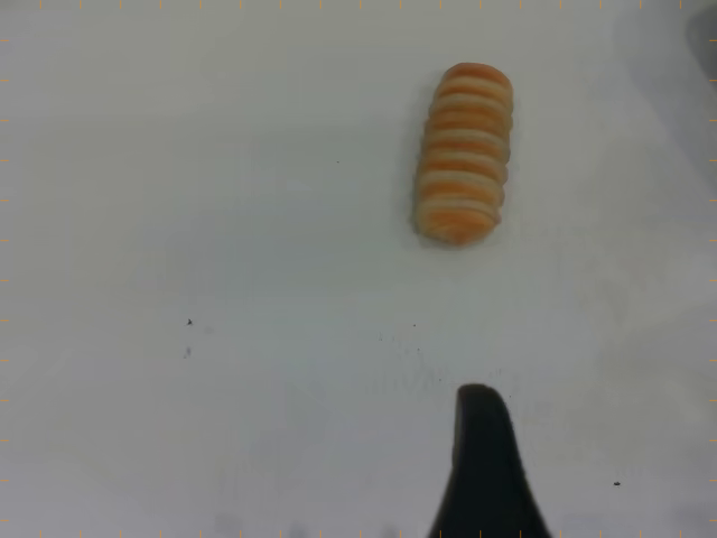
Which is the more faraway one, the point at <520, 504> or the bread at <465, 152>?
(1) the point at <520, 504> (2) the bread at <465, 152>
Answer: (2)
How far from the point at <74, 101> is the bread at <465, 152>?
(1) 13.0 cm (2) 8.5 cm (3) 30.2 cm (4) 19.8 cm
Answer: (3)
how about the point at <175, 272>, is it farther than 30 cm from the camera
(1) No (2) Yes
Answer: (2)
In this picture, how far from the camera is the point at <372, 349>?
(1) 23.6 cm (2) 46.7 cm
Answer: (2)
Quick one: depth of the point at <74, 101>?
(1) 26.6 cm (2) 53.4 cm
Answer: (2)
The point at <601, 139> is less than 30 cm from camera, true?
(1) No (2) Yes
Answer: (1)
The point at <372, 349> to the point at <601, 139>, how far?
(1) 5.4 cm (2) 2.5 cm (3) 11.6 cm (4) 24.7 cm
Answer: (4)
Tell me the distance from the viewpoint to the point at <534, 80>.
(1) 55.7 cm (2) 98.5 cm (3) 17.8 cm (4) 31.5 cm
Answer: (1)
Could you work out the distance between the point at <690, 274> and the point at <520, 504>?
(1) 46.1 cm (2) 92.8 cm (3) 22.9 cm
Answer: (1)
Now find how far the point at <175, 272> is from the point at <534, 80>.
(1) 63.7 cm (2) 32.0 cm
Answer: (2)
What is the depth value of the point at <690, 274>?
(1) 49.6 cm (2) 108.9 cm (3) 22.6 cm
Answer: (1)
